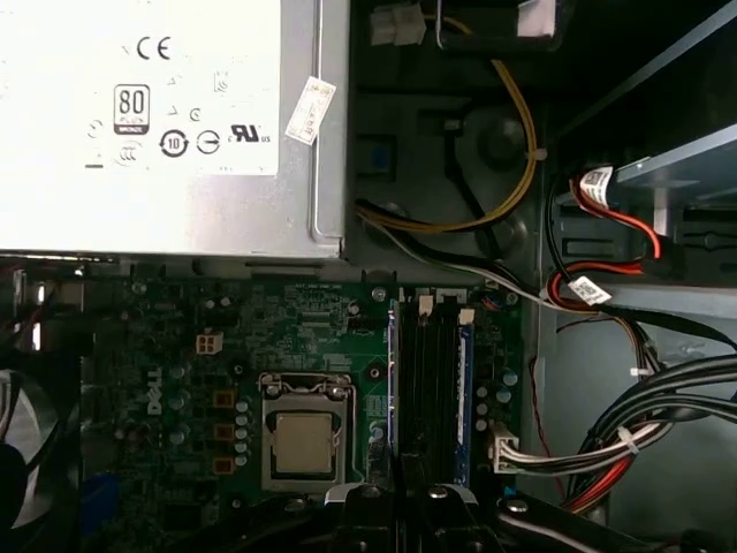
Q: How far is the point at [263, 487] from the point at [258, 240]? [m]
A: 0.187 metres
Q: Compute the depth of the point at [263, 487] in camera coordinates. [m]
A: 0.247 metres
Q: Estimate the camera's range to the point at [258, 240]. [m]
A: 0.108 metres
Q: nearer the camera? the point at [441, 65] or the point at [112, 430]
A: the point at [441, 65]
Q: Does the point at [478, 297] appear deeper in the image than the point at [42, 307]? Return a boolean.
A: true
